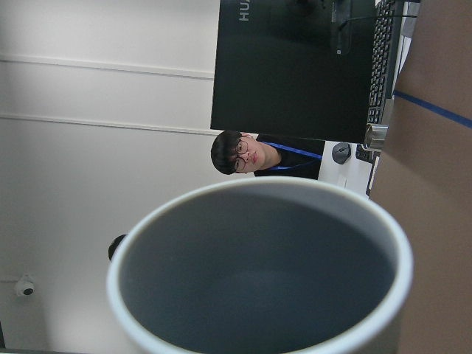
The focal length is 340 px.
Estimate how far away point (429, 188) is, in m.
0.523
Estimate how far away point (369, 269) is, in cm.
12.2
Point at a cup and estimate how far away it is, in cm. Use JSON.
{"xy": [262, 265], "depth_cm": 14.8}
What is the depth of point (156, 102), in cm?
254.2
